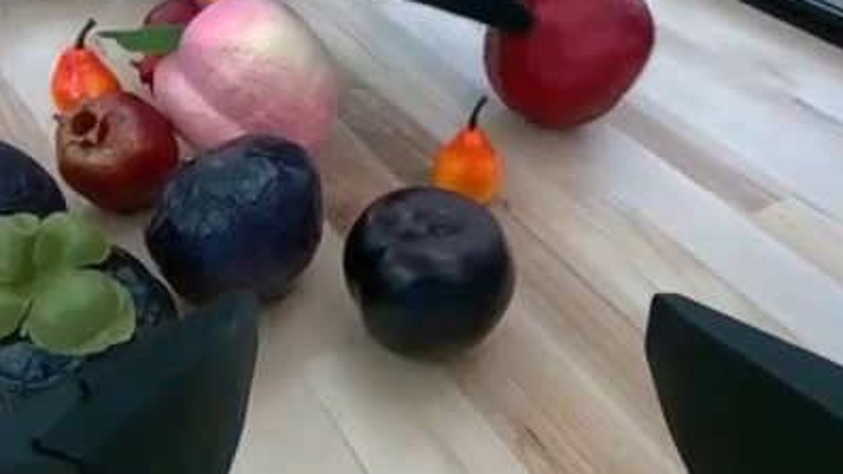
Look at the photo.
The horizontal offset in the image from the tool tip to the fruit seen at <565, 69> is 0.070 meters right.
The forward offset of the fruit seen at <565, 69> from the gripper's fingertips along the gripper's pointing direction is 0.224 meters.
